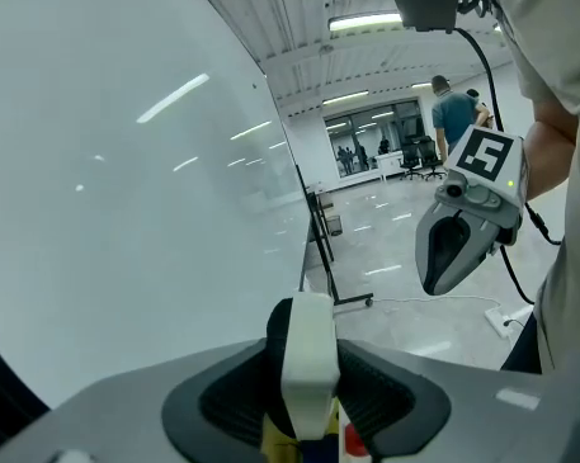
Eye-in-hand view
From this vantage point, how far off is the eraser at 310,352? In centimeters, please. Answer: 7.0
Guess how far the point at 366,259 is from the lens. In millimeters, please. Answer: 2010
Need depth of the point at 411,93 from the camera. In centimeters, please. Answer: 384.4
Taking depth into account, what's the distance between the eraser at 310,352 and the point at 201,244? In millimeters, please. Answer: 164
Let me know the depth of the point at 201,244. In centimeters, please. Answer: 19.3
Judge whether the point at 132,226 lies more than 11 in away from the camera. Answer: nope
